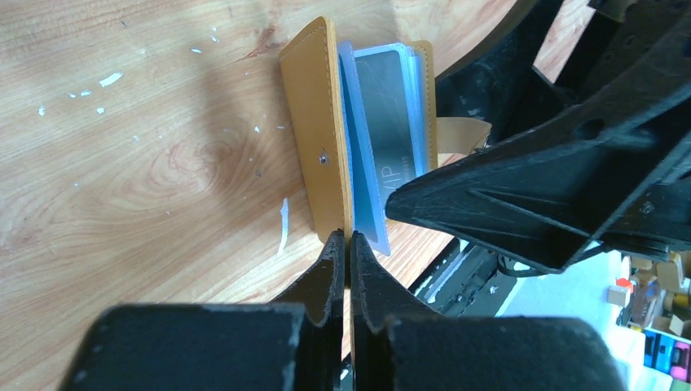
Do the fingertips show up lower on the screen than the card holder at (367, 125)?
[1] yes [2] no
1
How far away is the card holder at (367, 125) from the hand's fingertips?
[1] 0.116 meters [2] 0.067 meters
2
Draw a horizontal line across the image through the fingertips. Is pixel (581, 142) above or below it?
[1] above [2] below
1
